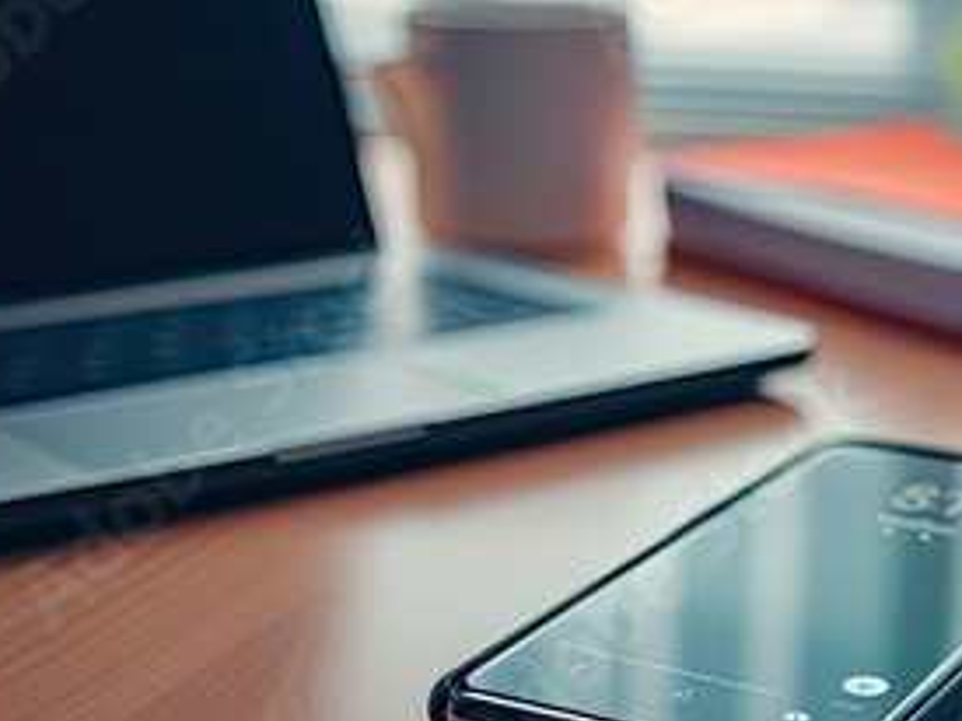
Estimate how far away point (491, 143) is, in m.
1.08
